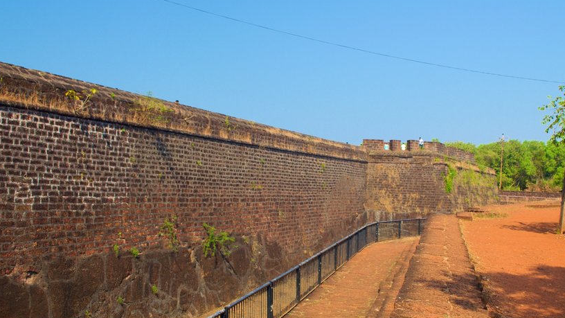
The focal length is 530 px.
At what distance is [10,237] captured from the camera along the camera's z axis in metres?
7.81

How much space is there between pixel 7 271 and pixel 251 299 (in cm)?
365

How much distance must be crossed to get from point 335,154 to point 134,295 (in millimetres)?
11887

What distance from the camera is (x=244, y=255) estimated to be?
547 inches

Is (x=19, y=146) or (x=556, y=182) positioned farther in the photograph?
(x=556, y=182)

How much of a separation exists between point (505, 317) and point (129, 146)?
284 inches

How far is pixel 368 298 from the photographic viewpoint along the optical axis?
38.0 ft

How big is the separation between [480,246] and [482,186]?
18.2 meters

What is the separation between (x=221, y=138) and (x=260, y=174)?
2261mm

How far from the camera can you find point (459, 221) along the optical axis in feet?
64.9

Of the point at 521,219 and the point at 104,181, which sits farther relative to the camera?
the point at 521,219

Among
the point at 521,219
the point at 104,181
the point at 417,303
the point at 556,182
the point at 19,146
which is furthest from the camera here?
the point at 556,182

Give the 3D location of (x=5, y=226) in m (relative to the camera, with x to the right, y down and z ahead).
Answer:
(-4.03, 0.98, 7.79)

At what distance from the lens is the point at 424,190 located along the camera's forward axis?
2378 centimetres

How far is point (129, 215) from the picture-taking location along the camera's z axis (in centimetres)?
1019

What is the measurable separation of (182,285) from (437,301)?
238 inches

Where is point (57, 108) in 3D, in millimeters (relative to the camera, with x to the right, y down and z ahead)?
(-3691, -829, 8814)

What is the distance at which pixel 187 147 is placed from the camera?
1207cm

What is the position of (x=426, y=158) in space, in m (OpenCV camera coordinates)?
(6.52, -0.03, 23.99)

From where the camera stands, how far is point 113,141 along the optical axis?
10.00 m

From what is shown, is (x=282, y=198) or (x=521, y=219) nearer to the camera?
(x=282, y=198)

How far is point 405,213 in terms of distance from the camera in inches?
936

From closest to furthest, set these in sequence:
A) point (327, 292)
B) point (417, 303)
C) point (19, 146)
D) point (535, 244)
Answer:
1. point (417, 303)
2. point (19, 146)
3. point (327, 292)
4. point (535, 244)
